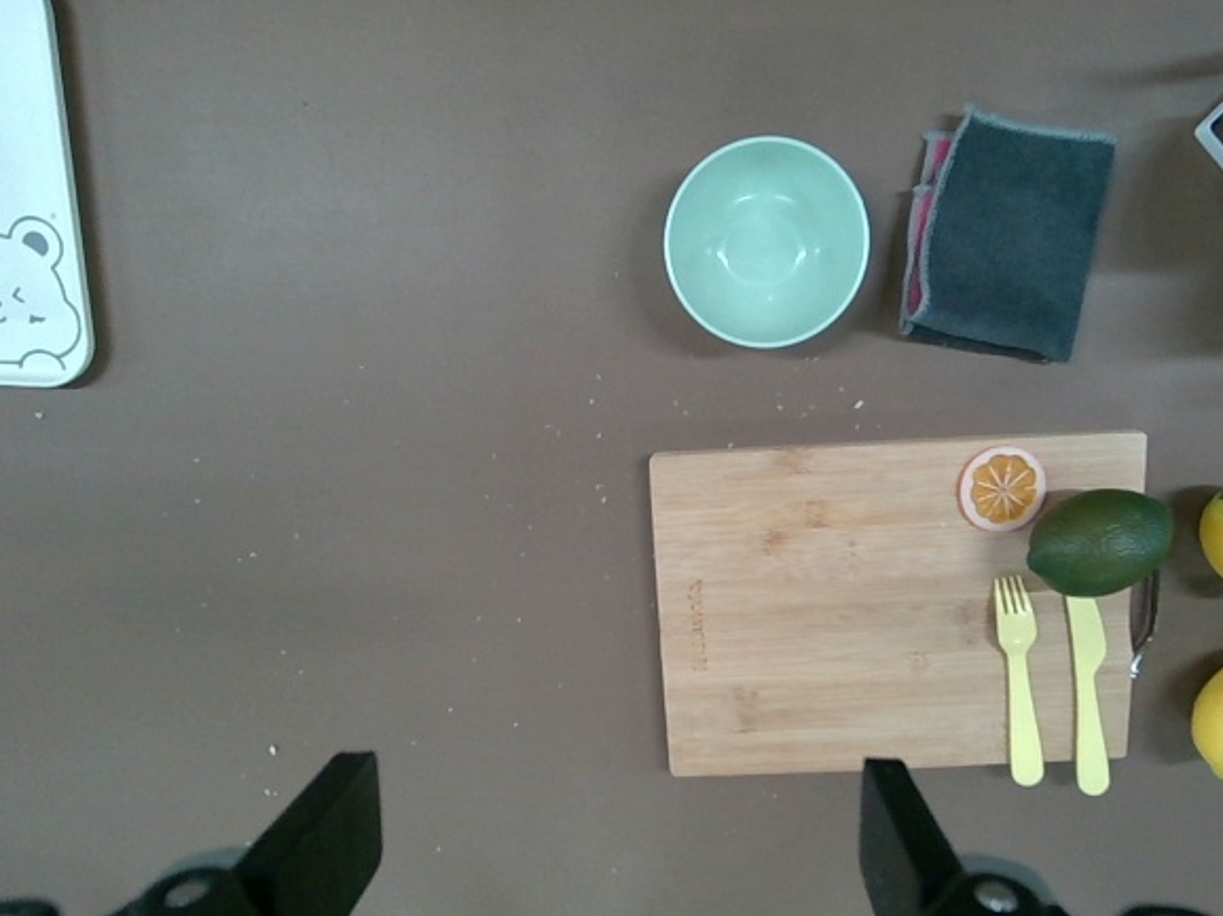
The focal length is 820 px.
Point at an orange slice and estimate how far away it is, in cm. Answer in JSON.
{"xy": [1004, 485], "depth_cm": 53.8}
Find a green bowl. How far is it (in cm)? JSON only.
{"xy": [769, 227], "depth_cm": 51.4}
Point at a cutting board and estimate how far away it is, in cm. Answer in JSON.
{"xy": [826, 572], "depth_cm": 55.8}
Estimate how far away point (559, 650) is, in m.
0.593
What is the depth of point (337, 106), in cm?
52.1
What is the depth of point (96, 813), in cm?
62.9
